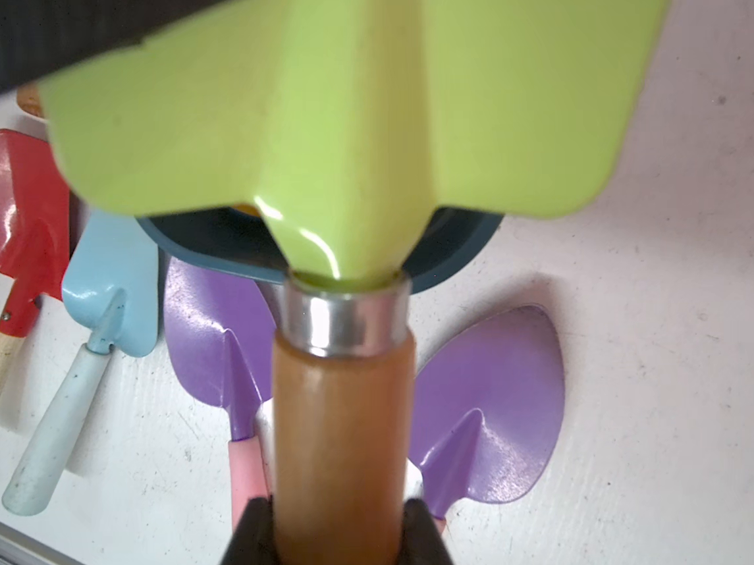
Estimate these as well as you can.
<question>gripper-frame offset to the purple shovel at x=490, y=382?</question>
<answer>0.069 metres right, then 0.053 metres down, then 0.109 metres forward</answer>
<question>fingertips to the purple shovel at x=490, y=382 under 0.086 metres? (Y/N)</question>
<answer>N</answer>
